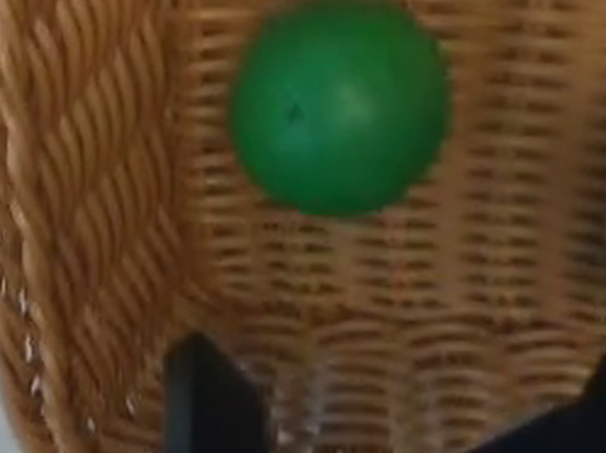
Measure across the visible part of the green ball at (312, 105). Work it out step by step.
Real size ~ 4.5 cm
Opposite edges: (229, 105), (449, 105)
Size in the image = 449 - 229 = 220 px
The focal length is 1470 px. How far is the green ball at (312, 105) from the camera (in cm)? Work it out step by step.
Distance from the camera = focal length * real size / size in the image = 1470 * 4.5 / 220 = 30.1 cm
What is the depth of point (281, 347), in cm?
34.9
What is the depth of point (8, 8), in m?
0.264
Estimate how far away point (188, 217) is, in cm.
34.0
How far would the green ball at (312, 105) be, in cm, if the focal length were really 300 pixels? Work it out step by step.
Distance from the camera = focal length * real size / size in the image = 300 * 4.5 / 220 = 6.1 cm
